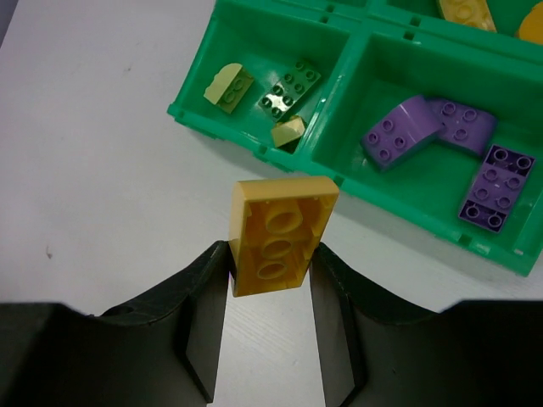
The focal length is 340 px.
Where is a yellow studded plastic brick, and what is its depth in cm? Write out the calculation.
Position in the image: (231, 84)
Opposite edges: (216, 105), (242, 66)
Span in the image = sqrt((242 - 216)^2 + (105 - 66)^2) = 47 px
Real span ≈ 4.6 cm
Depth = focal length * real span / span in the image = 340 * 4.6 / 47 = 33.3 cm
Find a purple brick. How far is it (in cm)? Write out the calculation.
Position in the image: (410, 126)
Opposite edges: (367, 156), (431, 112)
Span in the image = sqrt((431 - 367)^2 + (156 - 112)^2) = 78 px
Real span ≈ 5.7 cm
Depth = focal length * real span / span in the image = 340 * 5.7 / 78 = 24.8 cm
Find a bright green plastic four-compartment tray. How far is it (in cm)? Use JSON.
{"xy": [379, 52], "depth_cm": 25.8}
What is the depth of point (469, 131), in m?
0.26
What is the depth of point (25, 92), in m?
0.51
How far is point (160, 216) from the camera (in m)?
0.39
